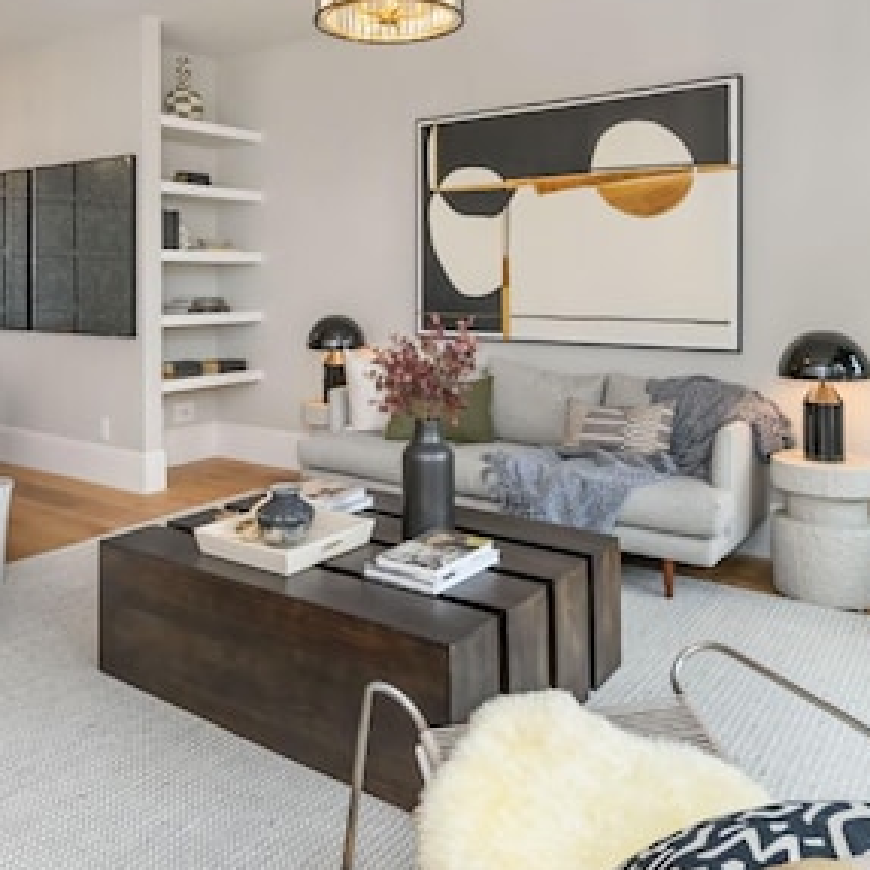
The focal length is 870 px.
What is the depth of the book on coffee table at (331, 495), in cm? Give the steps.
Edges: (301, 491), (373, 499)
Real span ≈ 24.7 cm
Span in the image = √((373 - 301)² + (499 - 491)²) = 72 px
Depth = focal length × real span / span in the image = 870 × 24.7 / 72 = 298.5 cm
